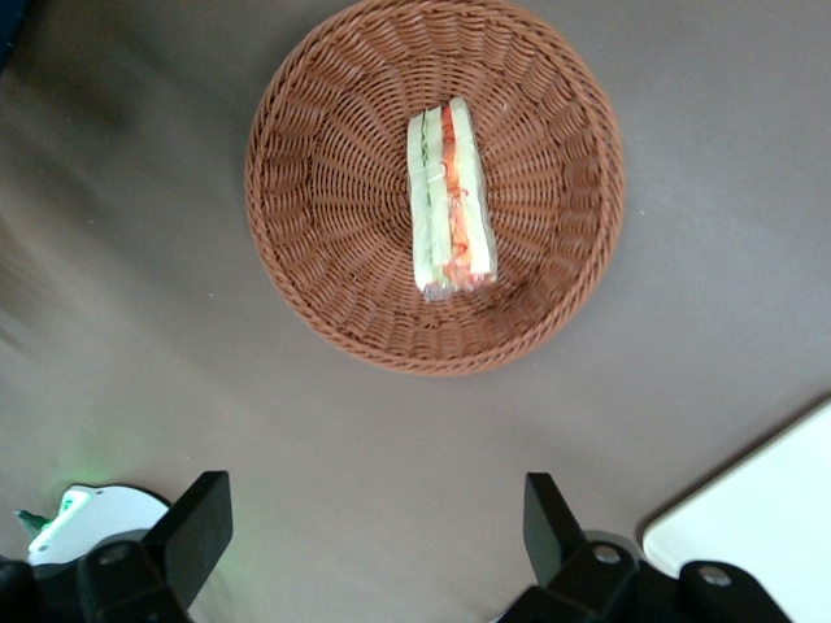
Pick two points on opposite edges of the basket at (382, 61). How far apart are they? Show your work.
Actual span ≈ 28.8 cm
Edge pixels: (247, 187), (622, 187)
Apparent span = 622 − 247 = 375 px
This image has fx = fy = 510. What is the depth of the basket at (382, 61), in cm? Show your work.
Distance = focal length × actual span / apparent span = 510 × 28.8 / 375 = 39.2 cm
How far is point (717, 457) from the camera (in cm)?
49.5
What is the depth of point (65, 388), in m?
0.576
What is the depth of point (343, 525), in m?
0.594
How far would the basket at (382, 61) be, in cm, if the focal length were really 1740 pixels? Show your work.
Distance = focal length × actual span / apparent span = 1740 × 28.8 / 375 = 133.6 cm
